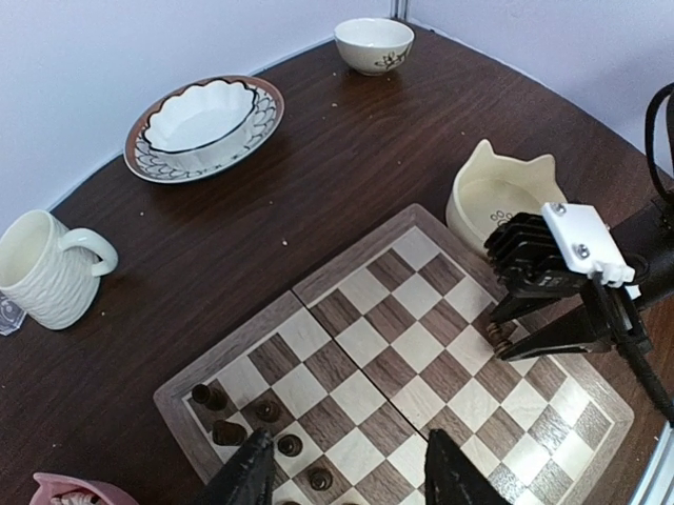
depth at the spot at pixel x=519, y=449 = 8.4 inches
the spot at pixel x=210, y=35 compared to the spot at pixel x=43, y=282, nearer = The spot at pixel x=43, y=282
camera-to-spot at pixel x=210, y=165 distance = 13.7 inches
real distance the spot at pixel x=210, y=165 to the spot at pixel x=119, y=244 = 5.3 inches
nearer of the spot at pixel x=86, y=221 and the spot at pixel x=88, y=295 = The spot at pixel x=88, y=295
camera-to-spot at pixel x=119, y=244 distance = 13.2 inches
